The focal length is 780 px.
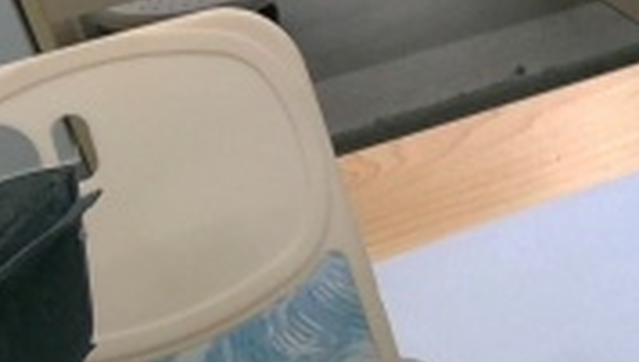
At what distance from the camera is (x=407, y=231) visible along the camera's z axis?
0.33 m

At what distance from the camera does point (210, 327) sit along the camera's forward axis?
0.15 m

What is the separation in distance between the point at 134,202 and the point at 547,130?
273 millimetres

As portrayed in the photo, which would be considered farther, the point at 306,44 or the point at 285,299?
the point at 306,44

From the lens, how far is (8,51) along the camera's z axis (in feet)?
4.11

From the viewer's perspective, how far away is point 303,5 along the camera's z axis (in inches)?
78.83

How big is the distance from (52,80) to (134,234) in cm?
3.3

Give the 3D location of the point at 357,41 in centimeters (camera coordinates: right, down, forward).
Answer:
(8.9, -32.9, 181.2)

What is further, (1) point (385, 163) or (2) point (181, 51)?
(1) point (385, 163)

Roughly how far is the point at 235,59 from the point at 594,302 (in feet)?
0.57

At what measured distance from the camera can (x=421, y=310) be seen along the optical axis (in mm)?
276

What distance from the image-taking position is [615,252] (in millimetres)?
282

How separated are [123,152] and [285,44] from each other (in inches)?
1.47

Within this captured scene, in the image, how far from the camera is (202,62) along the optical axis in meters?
0.15

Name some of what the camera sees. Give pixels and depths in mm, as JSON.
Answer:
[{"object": "phone case", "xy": [195, 317], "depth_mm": 148}]

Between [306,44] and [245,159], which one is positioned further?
[306,44]

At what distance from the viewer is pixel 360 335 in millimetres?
152

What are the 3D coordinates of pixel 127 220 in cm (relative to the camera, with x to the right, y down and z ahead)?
(-3.6, 0.7, 14.6)
